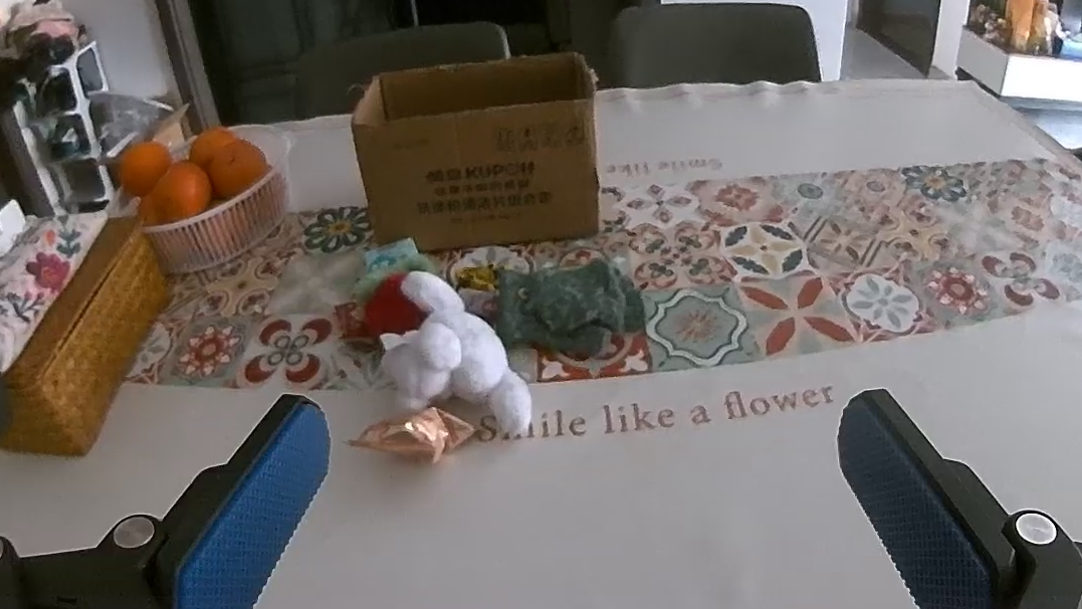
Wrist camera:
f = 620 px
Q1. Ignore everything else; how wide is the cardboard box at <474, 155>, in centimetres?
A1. 22.5 centimetres

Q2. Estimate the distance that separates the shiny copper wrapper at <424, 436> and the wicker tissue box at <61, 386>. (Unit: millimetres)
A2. 341 millimetres

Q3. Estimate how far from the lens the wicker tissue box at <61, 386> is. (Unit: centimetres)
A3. 37.8 centimetres

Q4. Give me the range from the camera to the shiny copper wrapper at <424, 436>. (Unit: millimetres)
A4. 396 millimetres

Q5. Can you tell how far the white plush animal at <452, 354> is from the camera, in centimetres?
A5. 42.6 centimetres

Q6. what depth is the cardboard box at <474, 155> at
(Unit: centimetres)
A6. 57.1 centimetres

